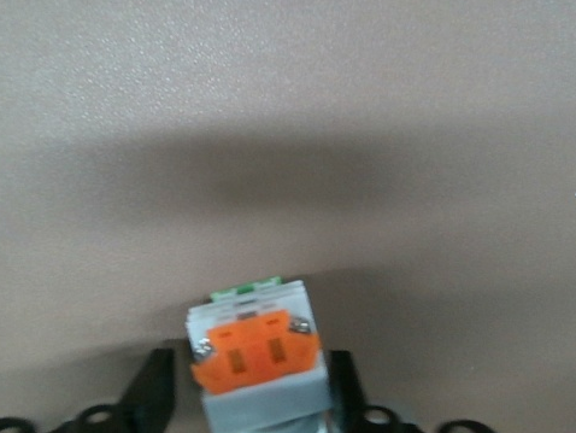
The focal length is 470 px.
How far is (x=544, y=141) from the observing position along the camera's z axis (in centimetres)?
15.5

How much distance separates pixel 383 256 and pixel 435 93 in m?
0.056

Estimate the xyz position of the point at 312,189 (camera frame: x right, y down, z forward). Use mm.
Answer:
(8, -9, 151)

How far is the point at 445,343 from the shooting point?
17.0 cm

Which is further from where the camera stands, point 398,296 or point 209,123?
point 398,296

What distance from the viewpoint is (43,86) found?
0.134m

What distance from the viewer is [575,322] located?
6.81 inches

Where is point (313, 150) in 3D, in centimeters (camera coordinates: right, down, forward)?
(0.8, -2.1, 14.8)

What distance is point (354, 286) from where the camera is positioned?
161 mm

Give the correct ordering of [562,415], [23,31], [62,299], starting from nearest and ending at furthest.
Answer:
[23,31], [62,299], [562,415]

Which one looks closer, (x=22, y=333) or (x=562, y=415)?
(x=22, y=333)

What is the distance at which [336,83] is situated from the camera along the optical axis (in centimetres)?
14.3

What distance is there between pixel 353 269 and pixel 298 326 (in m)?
0.032

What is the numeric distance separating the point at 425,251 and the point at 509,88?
0.059 metres

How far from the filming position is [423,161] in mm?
152

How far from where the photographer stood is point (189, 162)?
0.144 m

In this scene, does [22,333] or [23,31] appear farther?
[22,333]

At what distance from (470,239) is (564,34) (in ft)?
0.236

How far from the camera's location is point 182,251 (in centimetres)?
15.1

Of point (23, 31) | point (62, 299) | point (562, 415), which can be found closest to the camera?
point (23, 31)

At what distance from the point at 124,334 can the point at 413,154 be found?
112 mm

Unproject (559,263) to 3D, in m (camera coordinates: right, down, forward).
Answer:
(0.096, 0.017, 0.166)

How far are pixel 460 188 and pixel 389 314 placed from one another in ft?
0.162
